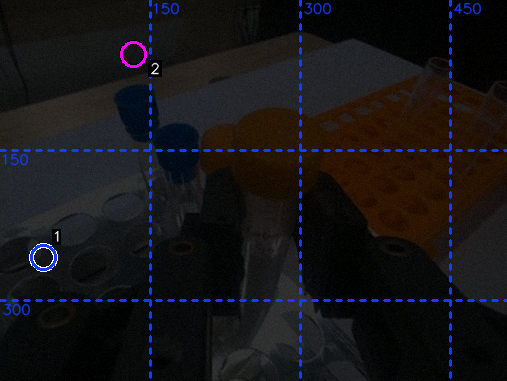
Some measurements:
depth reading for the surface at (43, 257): 133 millimeters
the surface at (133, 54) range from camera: 1940 millimeters
